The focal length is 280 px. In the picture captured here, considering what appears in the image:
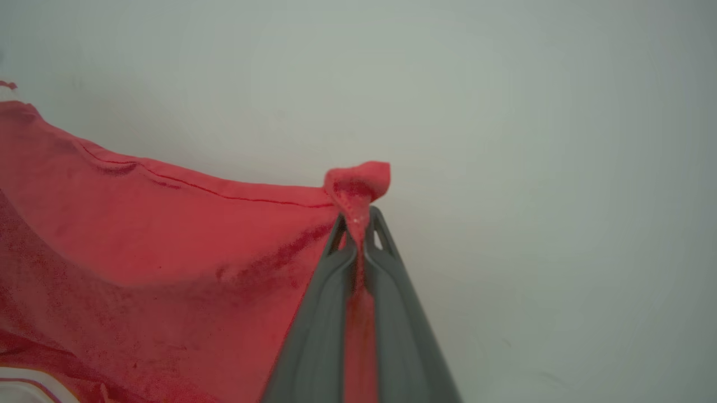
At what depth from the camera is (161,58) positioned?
238 mm

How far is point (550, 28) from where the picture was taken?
0.516 ft

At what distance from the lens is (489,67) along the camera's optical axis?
0.571 ft

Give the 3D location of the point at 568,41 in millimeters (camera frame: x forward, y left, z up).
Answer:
(157, -127, 93)

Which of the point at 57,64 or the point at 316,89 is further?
the point at 57,64

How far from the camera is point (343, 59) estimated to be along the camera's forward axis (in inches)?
7.75

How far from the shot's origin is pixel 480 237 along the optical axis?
22.2 cm

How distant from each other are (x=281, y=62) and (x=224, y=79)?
0.056m

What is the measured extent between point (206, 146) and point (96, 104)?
0.144m

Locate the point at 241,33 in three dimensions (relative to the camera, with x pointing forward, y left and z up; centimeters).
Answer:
(21.0, 9.0, 12.8)

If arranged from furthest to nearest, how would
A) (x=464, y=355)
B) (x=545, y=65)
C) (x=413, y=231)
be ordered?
(x=464, y=355) → (x=413, y=231) → (x=545, y=65)

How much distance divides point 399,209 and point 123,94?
29.4cm

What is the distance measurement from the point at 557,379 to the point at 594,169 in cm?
21.6

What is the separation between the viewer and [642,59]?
5.88 inches

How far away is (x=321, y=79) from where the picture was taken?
207 millimetres

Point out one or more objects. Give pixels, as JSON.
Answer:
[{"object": "garment", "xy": [146, 241]}]

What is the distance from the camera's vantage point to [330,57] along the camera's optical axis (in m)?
0.199

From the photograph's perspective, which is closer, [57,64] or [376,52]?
[376,52]
